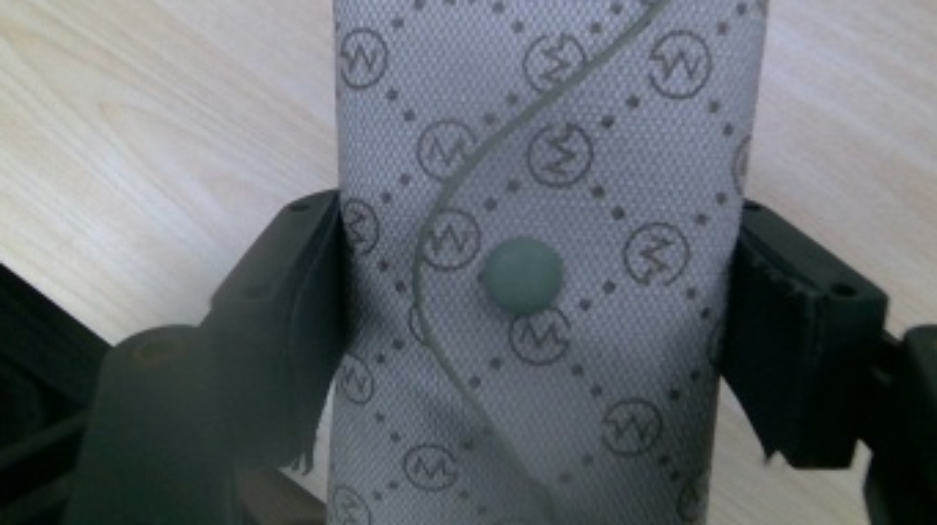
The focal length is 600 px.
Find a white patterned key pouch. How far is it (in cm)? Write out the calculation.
Location: (548, 89)
Opposite edges: (343, 217), (736, 223)
Span in pixels = √((736 - 343)² + (223 - 217)²) = 393 px
Physical span ≈ 5.3 cm
Depth = focal length × physical span / span in pixels = 600 × 5.3 / 393 = 8.1 cm
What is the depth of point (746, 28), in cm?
7.4
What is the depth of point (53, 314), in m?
0.26
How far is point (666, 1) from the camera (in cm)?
7.4
